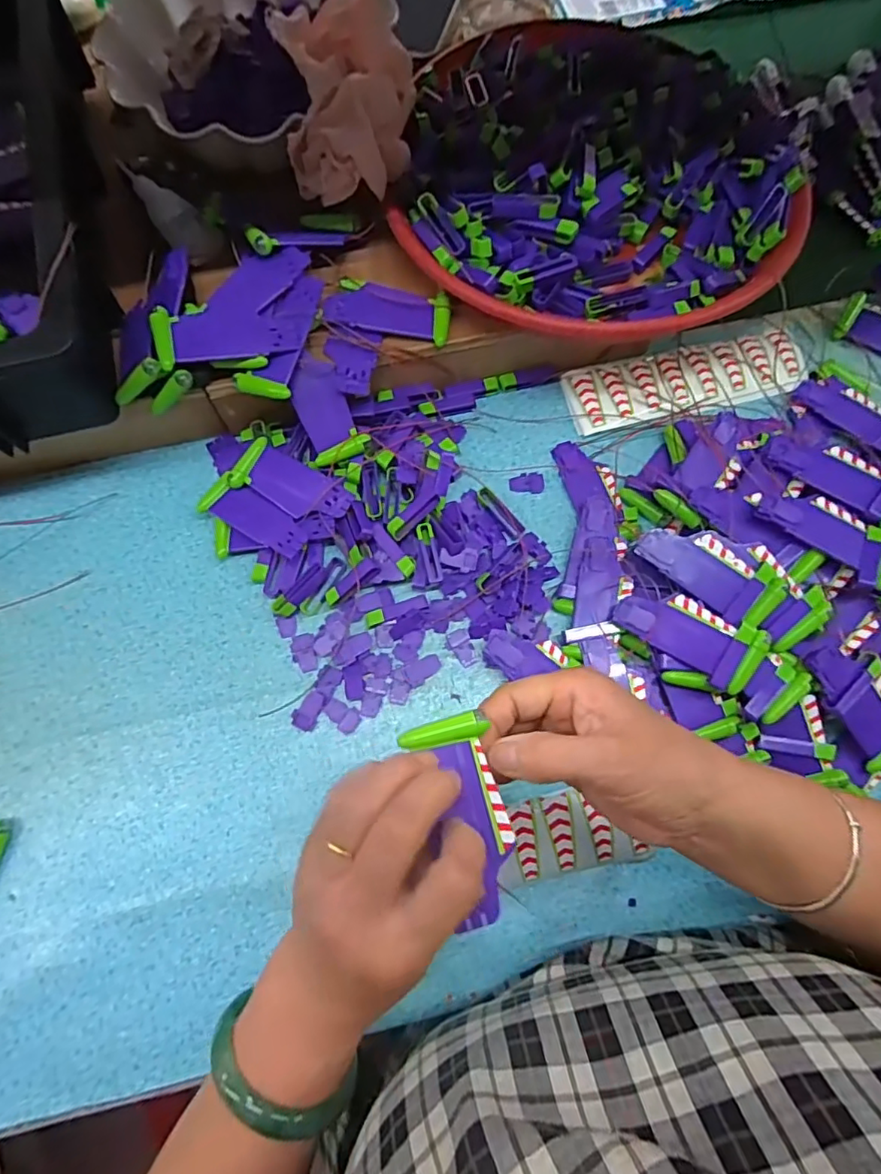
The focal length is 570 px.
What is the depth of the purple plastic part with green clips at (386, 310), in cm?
40.9
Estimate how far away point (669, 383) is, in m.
0.461
